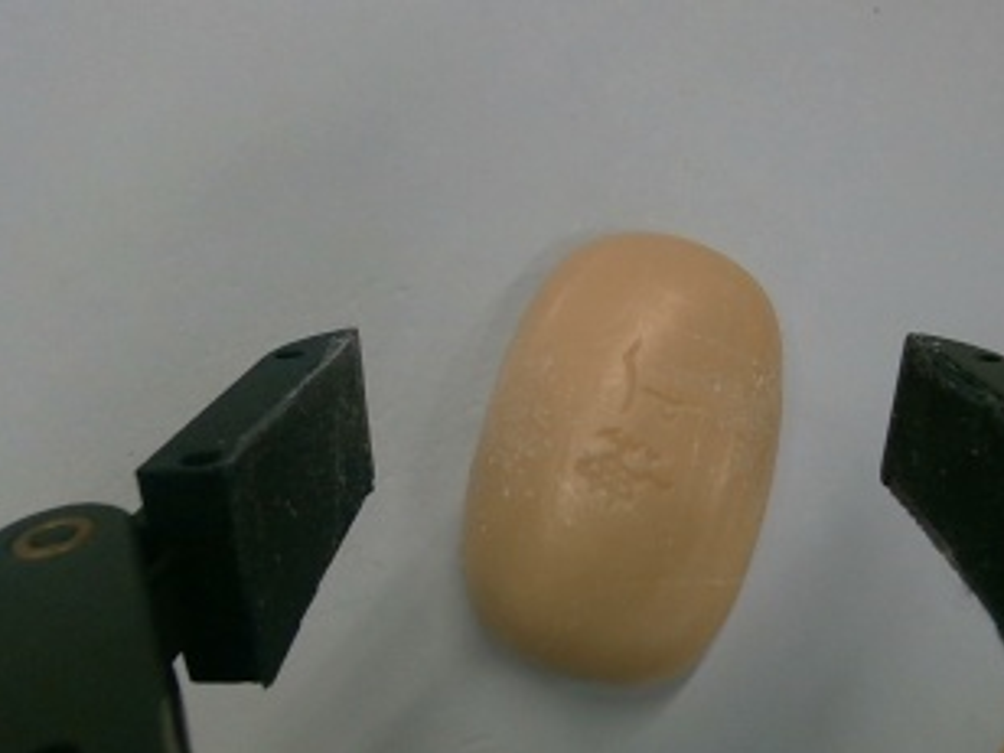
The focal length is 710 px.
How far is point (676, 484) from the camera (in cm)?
13.2
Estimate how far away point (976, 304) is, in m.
0.175
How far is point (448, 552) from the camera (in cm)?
15.2
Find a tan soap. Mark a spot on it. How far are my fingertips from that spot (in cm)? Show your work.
Where the fingertips would meet: at (615, 360), depth ≈ 10.8 cm
Tan soap: at (627, 454), depth ≈ 13.3 cm
Forward = object depth - fingertip depth = 13.3 - 10.8 = 2.5 cm
Right of the fingertips ≈ 0.3 cm
Down from the fingertips ≈ 1.6 cm
Total distance = √(forward² + right² + down²) = √(2.5² + 0.3² + 1.6²) = 3.0 cm
